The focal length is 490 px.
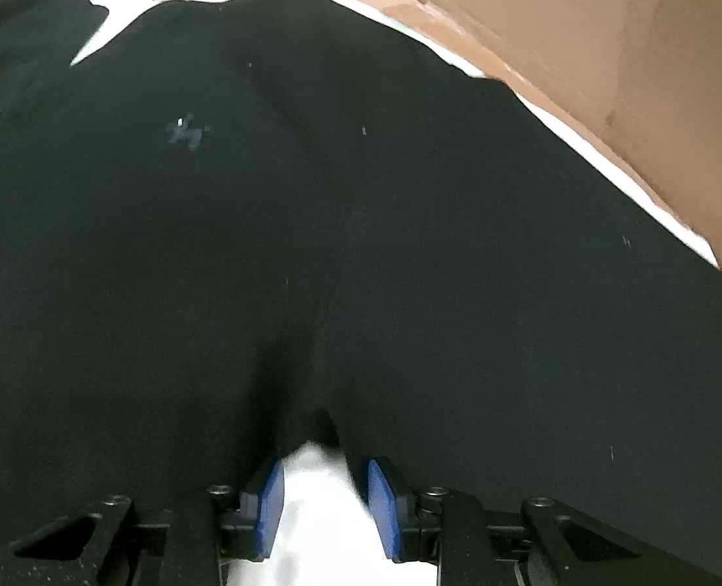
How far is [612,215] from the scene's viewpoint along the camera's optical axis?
218 millimetres

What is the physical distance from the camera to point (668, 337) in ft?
0.617

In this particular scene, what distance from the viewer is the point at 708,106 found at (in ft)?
0.703

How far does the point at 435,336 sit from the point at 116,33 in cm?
31.7

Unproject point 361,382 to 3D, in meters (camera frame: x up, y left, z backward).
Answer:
(-0.032, 0.000, -0.174)

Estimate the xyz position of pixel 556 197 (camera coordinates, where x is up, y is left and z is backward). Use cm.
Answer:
(4.8, -9.4, -21.9)

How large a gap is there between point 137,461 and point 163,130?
0.551ft

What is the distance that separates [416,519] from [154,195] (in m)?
0.185

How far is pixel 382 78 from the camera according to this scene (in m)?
0.255

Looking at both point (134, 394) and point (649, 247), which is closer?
point (134, 394)

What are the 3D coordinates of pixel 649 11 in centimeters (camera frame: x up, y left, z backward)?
(17.8, -17.5, -22.1)

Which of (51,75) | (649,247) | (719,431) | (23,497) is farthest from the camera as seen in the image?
(51,75)

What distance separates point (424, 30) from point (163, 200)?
277 mm

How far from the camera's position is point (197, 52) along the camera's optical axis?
266 millimetres

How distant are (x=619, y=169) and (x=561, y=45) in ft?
0.370

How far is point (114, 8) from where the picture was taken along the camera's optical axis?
0.319m

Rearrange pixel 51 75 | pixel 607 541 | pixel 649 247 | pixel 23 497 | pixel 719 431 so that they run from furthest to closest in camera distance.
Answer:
1. pixel 51 75
2. pixel 649 247
3. pixel 719 431
4. pixel 23 497
5. pixel 607 541

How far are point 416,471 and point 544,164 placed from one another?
6.38 inches

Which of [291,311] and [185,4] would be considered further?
[185,4]

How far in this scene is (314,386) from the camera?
17.3 centimetres

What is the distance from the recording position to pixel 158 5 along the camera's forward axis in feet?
0.984

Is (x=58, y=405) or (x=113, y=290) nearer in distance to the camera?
(x=58, y=405)

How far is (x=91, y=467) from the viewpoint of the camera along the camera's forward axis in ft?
0.493
